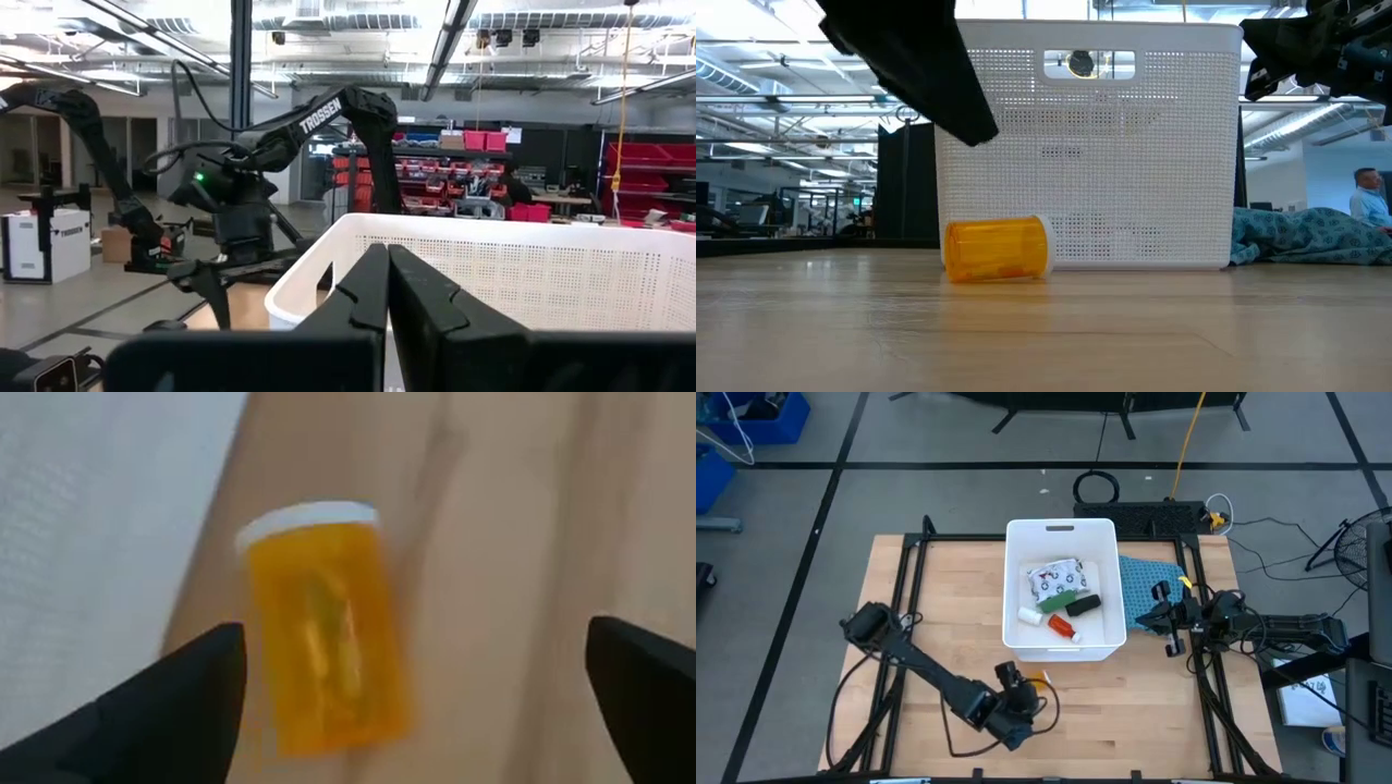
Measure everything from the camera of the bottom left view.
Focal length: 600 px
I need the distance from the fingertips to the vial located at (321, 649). 2.4 inches
